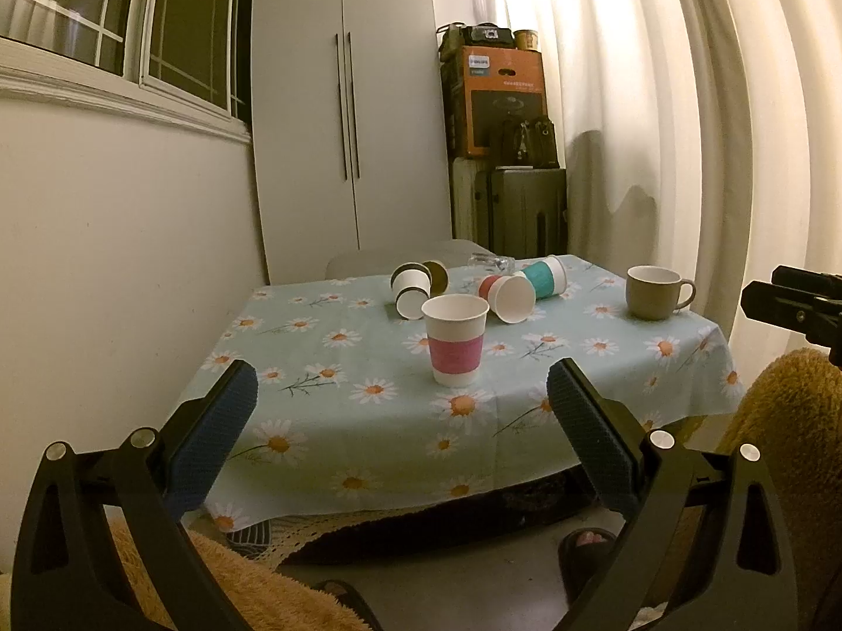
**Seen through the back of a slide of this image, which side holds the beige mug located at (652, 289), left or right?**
left

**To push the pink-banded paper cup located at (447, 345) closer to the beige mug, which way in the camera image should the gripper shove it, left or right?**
right

